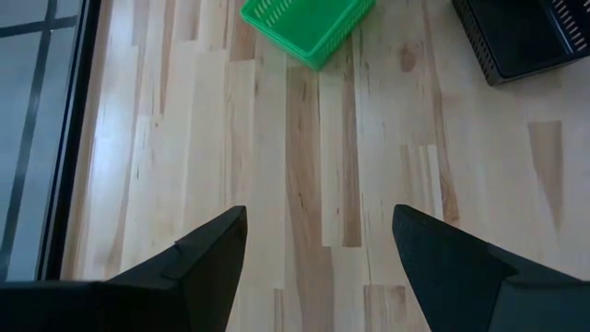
[request] please estimate depth for the spot at pixel x=234, y=41
Use centimeters.
[reply] 42.4cm
[request] How much distance lies between the spot at pixel x=234, y=41 and the spot at pixel x=78, y=105, point to point in centimeters?
[reply] 26.2cm
[request] What's the depth of the spot at pixel x=233, y=120 in this frame in centimeters?
[reply] 39.9cm
[request] Is distance camera to the spot at pixel x=448, y=58 smaller than 15cm? Write 1 for yes and 0 for no.
[reply] 0
[request] Check whether the distance from the camera to the spot at pixel x=253, y=139 is below 67cm. Write 1 for yes and 0 for no.
[reply] 1
